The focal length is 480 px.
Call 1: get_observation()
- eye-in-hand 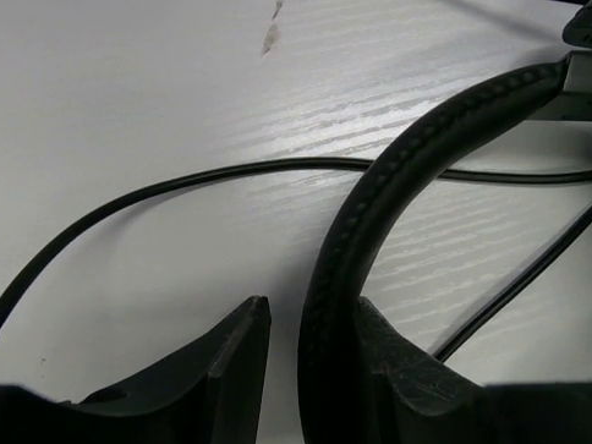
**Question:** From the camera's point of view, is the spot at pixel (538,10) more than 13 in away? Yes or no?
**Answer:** No.

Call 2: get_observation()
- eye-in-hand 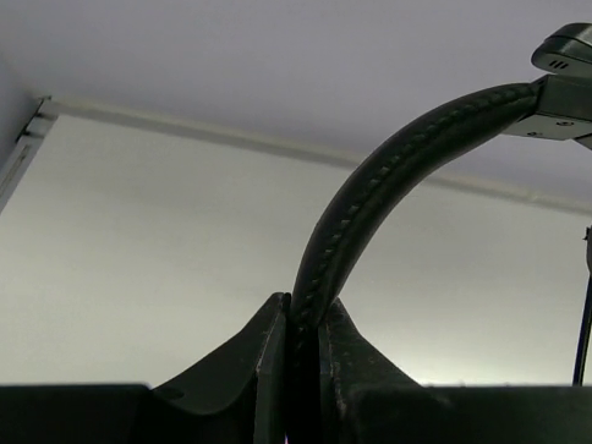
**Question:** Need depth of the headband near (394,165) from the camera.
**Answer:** The distance between the lens and the headband near (394,165) is 4.7 in.

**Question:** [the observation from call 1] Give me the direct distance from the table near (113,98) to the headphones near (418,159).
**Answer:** The table near (113,98) and the headphones near (418,159) sit about 3.8 in from each other.

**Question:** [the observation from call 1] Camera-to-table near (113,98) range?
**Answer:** The distance between the lens and the table near (113,98) is 5.9 in.

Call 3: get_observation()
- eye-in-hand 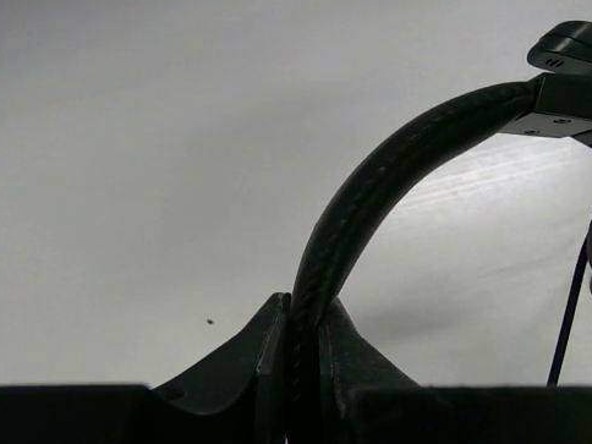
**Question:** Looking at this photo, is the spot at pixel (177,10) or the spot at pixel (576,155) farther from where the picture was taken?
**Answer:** For the spot at pixel (177,10) versus the spot at pixel (576,155), the deeper object is the spot at pixel (177,10).

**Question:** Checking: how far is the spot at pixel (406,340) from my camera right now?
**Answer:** The spot at pixel (406,340) is at a depth of 13.2 in.

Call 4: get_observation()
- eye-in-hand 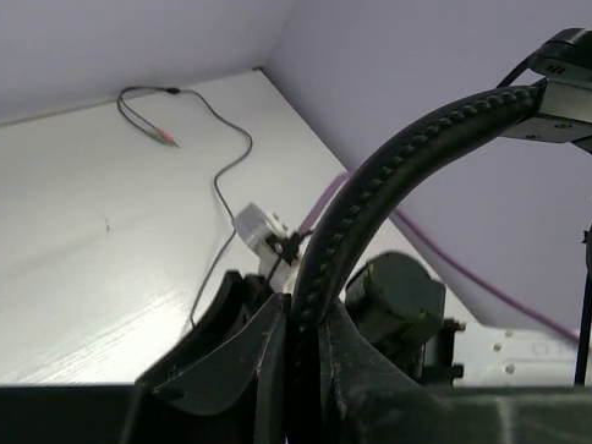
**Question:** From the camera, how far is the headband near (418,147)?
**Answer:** The headband near (418,147) lies at roughly 4.6 in from the camera.

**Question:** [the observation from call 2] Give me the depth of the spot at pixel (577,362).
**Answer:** Relative to the camera, the spot at pixel (577,362) sits at a depth of 16.8 in.

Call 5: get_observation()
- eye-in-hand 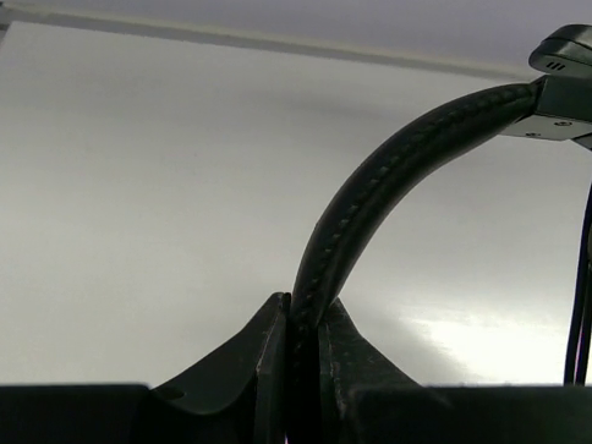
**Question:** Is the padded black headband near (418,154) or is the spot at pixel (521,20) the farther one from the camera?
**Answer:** As for the padded black headband near (418,154) and the spot at pixel (521,20), the farther away is the spot at pixel (521,20).

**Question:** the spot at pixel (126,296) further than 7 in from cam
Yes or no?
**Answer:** Yes.

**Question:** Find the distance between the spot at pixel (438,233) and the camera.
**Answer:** The spot at pixel (438,233) is at a depth of 15.5 in.

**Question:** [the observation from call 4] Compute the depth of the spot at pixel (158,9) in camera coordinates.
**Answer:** The range from the camera to the spot at pixel (158,9) is 27.3 in.

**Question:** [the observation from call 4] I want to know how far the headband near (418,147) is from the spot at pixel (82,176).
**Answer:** distance from the headband near (418,147) to the spot at pixel (82,176) is roughly 24.9 in

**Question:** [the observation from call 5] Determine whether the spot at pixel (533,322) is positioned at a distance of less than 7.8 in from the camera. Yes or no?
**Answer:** No.

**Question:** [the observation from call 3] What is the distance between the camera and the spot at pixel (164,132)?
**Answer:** The range from the camera to the spot at pixel (164,132) is 15.6 in.

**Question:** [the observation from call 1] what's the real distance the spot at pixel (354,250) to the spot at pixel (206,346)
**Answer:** The distance separating the spot at pixel (354,250) and the spot at pixel (206,346) is roughly 1.6 in.

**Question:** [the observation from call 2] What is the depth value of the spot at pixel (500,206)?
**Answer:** Looking through the camera, the spot at pixel (500,206) is about 20.4 in away.

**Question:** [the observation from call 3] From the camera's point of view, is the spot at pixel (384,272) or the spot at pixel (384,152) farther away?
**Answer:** Ranking the spot at pixel (384,152) and the spot at pixel (384,272) by depth, the farther comes out as the spot at pixel (384,272).

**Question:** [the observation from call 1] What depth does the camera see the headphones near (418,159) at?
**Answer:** The distance between the lens and the headphones near (418,159) is 4.4 in.

